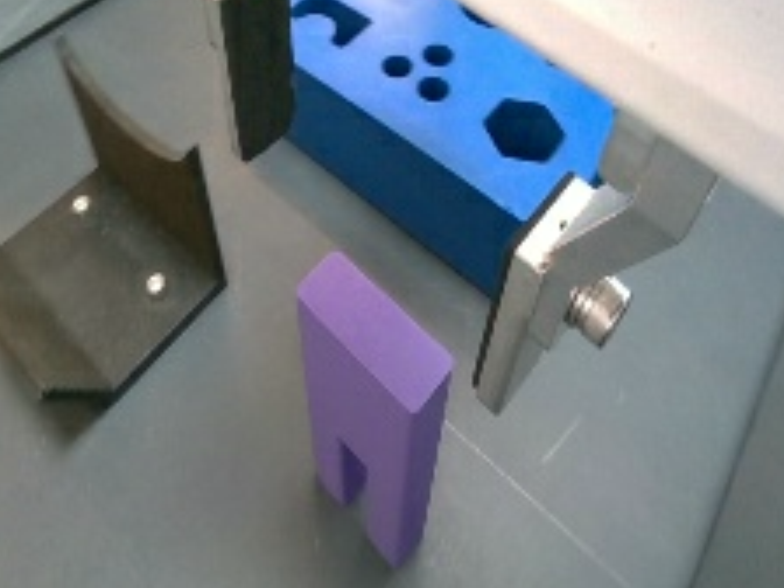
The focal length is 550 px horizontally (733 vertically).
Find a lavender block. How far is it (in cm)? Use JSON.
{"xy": [376, 386], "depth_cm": 16.7}
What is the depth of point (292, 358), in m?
0.291
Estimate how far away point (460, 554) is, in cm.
24.1
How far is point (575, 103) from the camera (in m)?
0.304
